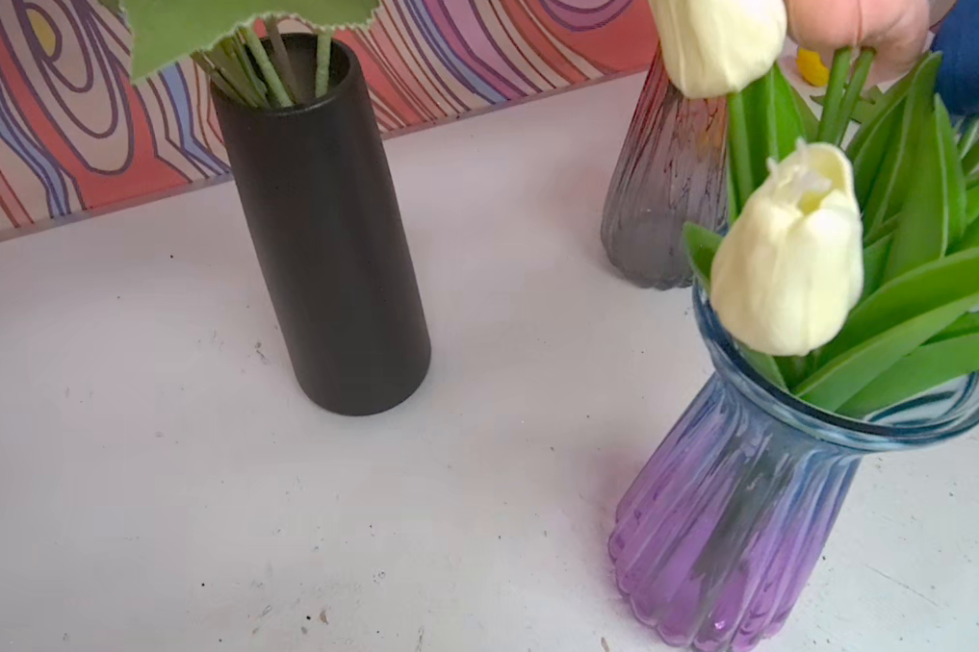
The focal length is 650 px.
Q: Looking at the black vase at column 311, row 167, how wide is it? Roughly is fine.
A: Somewhere near 3 inches.
